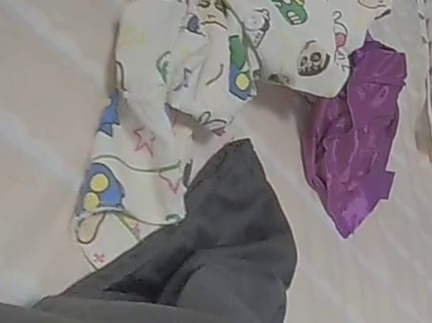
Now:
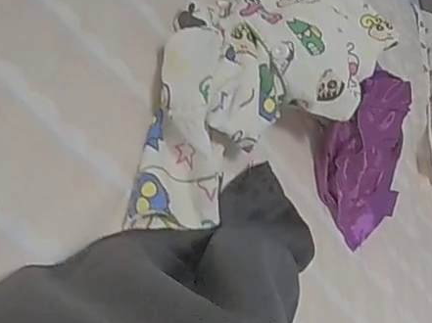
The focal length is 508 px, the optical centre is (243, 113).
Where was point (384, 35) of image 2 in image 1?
[375, 2]
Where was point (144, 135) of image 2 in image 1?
[96, 120]
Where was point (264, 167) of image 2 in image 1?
[244, 146]
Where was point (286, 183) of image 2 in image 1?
[269, 166]
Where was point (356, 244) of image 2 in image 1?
[348, 230]
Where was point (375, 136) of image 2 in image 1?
[367, 113]
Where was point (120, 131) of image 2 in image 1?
[67, 117]
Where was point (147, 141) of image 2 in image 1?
[99, 126]
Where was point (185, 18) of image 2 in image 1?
out of view
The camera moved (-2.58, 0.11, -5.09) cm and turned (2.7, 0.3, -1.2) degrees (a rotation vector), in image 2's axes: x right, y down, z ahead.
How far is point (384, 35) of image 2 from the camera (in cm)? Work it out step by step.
Same point in image 1: (375, 2)
Lens distortion: small
Without the rotation = (375, 2) rotated by (-2.7, -0.3, 1.2) degrees = (373, 30)
Shift in x = 373 - 384 = -11 px
Pixels from centre = 373 - 243 = 130 px
Depth = (focal length · move right - pixels from centre · move ahead) / shift = (508 · (-2.58) - 130 · (-5.09)) / (-11) = (-1310.64 - (-661.7)) / (-11) = -648.94 / (-11) = 59.0 cm
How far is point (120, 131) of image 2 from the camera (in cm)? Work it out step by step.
Same point in image 1: (67, 117)
Lens distortion: too large to triangulate
Depth ≈ 36.8 cm
